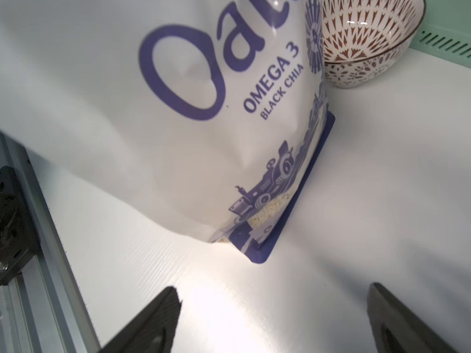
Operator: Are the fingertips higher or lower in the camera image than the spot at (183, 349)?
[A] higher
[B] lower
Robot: [A]
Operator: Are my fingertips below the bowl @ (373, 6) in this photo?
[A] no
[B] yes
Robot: [B]
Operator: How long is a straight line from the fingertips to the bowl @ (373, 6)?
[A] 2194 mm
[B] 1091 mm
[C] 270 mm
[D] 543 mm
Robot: [C]
